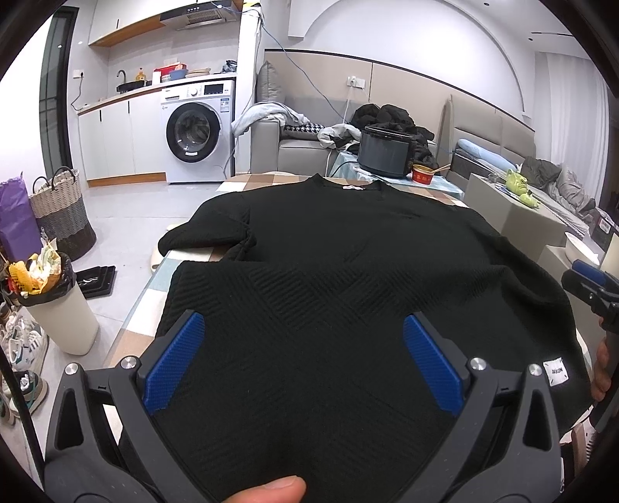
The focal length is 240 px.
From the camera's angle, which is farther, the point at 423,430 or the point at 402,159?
the point at 402,159

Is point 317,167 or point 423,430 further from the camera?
point 317,167

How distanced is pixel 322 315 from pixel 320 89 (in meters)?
2.64

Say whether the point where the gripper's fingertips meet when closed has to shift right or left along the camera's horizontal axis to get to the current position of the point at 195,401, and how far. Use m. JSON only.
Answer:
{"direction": "left", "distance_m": 0.098}

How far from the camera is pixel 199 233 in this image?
404mm

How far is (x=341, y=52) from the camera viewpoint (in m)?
2.02

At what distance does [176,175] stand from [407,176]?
2094 mm

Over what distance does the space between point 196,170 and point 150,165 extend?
2.086ft

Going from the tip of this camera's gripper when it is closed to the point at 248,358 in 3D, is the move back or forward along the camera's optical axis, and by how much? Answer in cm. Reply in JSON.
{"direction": "forward", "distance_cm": 9.6}

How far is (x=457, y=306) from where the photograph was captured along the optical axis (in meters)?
0.32

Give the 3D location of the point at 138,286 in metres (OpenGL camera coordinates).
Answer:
(-0.833, -0.198, -1.020)

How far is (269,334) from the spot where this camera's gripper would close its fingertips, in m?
0.14

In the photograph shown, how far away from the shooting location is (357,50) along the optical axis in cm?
200.7

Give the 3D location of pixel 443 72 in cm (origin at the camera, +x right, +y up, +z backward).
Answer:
(182.7, 224.9, -208.8)

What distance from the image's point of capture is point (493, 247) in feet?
1.57

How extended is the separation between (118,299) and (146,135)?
193.3 cm

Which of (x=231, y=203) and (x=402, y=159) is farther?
(x=402, y=159)

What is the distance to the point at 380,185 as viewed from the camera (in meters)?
0.76

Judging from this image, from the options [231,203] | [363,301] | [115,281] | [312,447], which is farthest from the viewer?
[115,281]

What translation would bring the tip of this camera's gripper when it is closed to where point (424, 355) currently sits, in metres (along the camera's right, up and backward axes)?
(0.073, -0.029, 0.012)

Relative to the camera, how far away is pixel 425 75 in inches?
83.95

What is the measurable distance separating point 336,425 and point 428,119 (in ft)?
10.66

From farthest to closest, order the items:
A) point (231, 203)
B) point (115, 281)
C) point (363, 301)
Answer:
point (115, 281), point (231, 203), point (363, 301)

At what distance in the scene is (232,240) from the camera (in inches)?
15.49

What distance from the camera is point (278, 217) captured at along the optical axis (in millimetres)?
523

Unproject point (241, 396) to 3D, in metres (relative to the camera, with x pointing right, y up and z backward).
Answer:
(-0.057, -0.141, -0.192)

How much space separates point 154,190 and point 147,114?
845 millimetres
